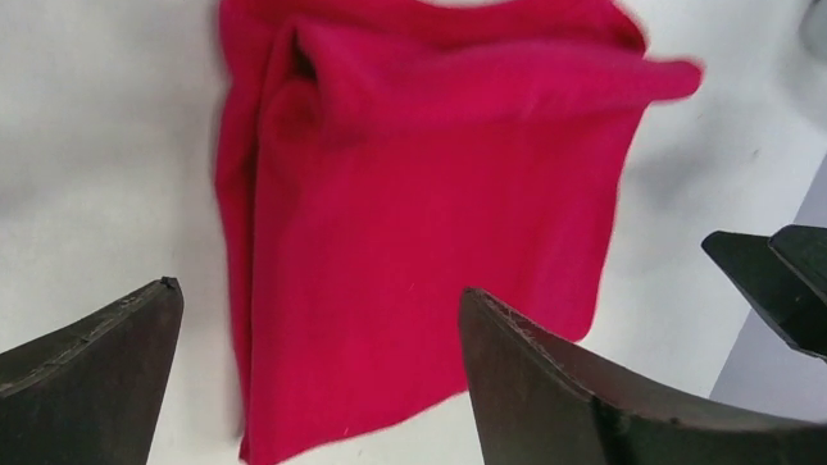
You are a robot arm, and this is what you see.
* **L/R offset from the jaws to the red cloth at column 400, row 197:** 0.034 m right
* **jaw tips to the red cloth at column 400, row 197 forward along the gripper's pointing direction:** 0.091 m
